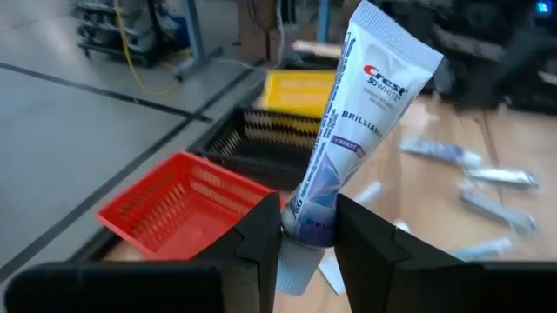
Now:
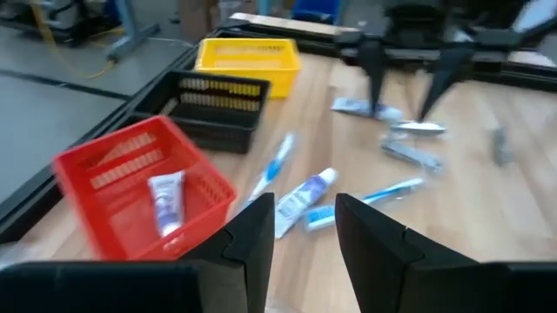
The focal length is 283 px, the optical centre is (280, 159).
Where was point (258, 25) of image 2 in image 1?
[320, 57]
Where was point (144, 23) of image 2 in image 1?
[208, 46]
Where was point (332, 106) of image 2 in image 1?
[399, 146]
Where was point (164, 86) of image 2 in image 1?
[230, 122]
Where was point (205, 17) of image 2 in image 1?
[265, 41]
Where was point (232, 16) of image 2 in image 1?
[297, 48]
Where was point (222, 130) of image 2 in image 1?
[286, 172]
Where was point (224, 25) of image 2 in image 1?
[289, 57]
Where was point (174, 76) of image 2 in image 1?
[240, 111]
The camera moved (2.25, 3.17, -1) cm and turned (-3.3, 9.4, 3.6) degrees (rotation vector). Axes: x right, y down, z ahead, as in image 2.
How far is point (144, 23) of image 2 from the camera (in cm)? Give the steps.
Same point in image 1: (208, 46)
Lens distortion: small
Without the rotation = (208, 46) rotated by (3.3, -9.4, -3.6) degrees = (145, 26)
Parallax in y = 26 - 23 = 3 px, too small to triangulate
Estimated depth: about 268.8 cm
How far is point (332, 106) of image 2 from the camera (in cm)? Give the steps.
Same point in image 1: (399, 146)
Lens distortion: small
Without the rotation = (399, 146) rotated by (3.3, -9.4, -3.6) degrees = (346, 125)
Parallax in y = 125 - 106 = 19 px
Pixels from centre = 125 - 159 = -34 px
Depth = (focal length * move down - pixels from centre * move ahead) / parallax = (283 * 3.17 - (-34) * (-1)) / 19 = (897.11 - 34) / 19 = 863.11 / 19 = 45.4 cm
